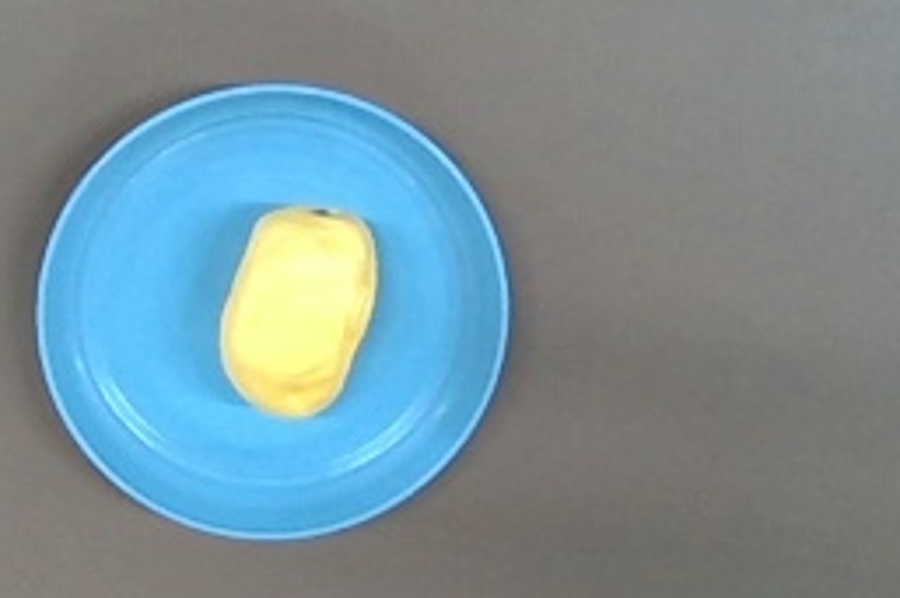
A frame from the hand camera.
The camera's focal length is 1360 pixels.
Does the width of the potato at pixel 295,312 exceed 0.03 metres? Answer yes or no.
Answer:
Yes.
Measure how far the potato at pixel 295,312 and the plate at pixel 138,337 are from each other.
Answer:
My estimate is 0.078 metres.
Tell me the distance between the camera and the potato at pixel 295,312.
Answer:
0.544 metres from the camera.
